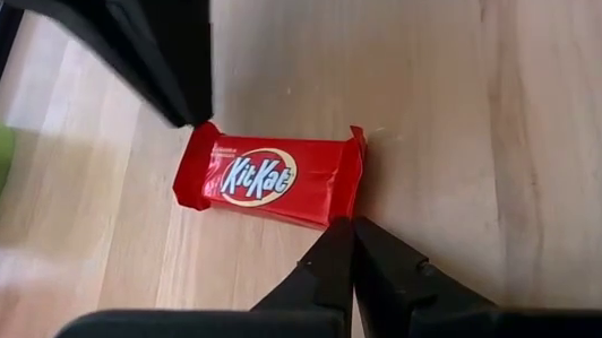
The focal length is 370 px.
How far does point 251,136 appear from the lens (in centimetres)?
16.0

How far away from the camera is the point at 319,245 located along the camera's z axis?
0.084 metres

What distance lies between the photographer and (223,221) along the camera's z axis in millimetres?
154

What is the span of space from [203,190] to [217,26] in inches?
3.92

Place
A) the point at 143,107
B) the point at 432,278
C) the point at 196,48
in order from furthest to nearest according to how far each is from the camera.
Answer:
the point at 143,107, the point at 196,48, the point at 432,278

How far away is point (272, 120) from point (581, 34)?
0.108m

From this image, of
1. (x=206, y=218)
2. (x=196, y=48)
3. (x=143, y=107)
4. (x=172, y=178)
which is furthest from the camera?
(x=143, y=107)

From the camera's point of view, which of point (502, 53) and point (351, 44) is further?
point (351, 44)

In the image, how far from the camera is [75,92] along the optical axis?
289 millimetres

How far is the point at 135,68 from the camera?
0.141 meters

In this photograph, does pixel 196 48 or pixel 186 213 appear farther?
pixel 186 213

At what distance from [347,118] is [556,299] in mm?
83

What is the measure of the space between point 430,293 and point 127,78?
133mm

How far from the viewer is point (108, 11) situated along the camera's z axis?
0.135 metres

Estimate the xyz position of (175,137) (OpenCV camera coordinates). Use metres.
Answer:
(-0.064, -0.016, 0.192)

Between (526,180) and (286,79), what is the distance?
0.329 feet

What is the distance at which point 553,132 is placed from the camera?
0.093 metres

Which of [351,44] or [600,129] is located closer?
[600,129]

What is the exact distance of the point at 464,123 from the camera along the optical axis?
108 millimetres

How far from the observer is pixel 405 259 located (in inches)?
2.95

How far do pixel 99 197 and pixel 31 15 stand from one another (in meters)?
0.341

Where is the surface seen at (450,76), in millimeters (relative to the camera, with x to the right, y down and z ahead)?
(48, -30, 115)

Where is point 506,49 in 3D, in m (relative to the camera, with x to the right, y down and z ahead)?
(0.062, -0.036, 0.107)
